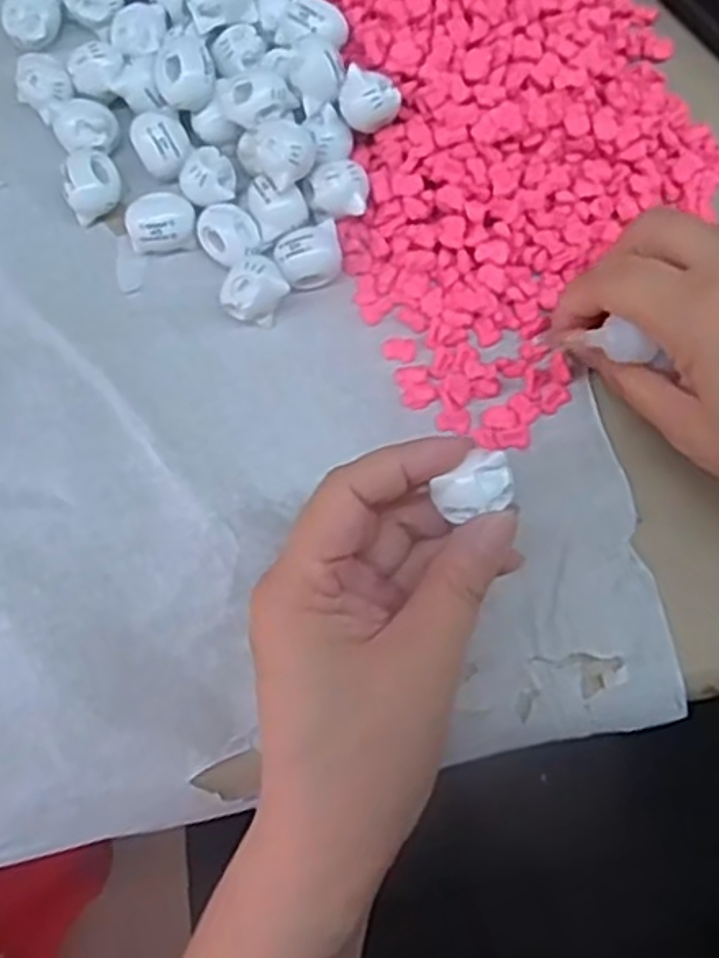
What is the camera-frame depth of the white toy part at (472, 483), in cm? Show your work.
Edge pixels: (431, 500), (512, 473)
Real span across the line of sight ≈ 2.6 cm
Apparent span = √((512 − 431)² + (500 − 473)²) = 85 px
Focal length ≈ 930 px
Distance = focal length × real span / apparent span = 930 × 2.6 / 85 = 28.4 cm
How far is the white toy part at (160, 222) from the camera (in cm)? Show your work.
Edge pixels: (124, 221), (196, 221)
Real span across the line of sight ≈ 2.7 cm
Apparent span = 196 − 124 = 72 px
Distance = focal length × real span / apparent span = 930 × 2.7 / 72 = 34.9 cm
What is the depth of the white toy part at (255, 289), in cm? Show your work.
Edge pixels: (272, 259), (233, 319)
Real span across the line of sight ≈ 2.6 cm
Apparent span = √((272 − 233)² + (319 − 259)²) = 72 px
Distance = focal length × real span / apparent span = 930 × 2.6 / 72 = 33.6 cm
